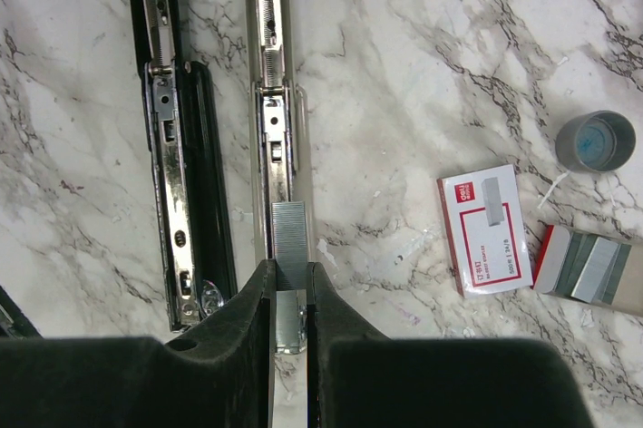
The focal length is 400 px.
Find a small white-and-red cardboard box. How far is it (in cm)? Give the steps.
Location: (479, 194)
Endpoints: (475, 172), (496, 292)
Size in pixels = sqrt((496 - 475)^2 + (292 - 172)^2) = 122 px
Actual size: about 6.7 cm
Distance from the camera = focal length * actual size / size in pixels = 400 * 6.7 / 122 = 22.0 cm
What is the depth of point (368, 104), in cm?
22.1
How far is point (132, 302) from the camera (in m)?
0.239
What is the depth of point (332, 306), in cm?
9.7
